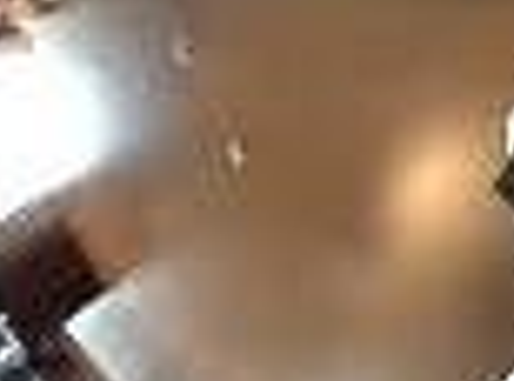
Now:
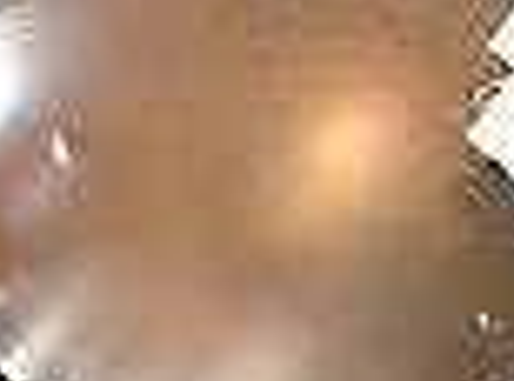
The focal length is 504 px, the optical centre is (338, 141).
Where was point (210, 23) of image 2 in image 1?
[353, 63]
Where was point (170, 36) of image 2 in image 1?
[325, 72]
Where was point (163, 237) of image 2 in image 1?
[302, 216]
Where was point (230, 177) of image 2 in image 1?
[358, 164]
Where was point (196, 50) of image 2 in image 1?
[343, 80]
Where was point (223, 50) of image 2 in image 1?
[360, 80]
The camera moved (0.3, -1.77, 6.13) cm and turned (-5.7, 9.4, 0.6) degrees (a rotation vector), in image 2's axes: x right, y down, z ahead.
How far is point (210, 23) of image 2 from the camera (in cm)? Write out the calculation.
Match in image 1: (353, 63)
Lens distortion: small
Without the rotation = (353, 63) rotated by (5.7, -9.4, -0.6) degrees = (268, 10)
Shift in x = 268 - 210 = 58 px
Pixels from centre = 268 - 338 = -70 px
Depth = (focal length × move right - pixels from centre × move ahead) / shift = (504 × 0.3 - (-70) × 6.13) / 58 = (151.2 - (-429.1)) / 58 = 580.3 / 58 = 10.0 cm
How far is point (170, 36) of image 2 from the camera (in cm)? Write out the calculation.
Match in image 1: (325, 72)
Lens distortion: too large to triangulate
Estimated depth ≈ 10.2 cm
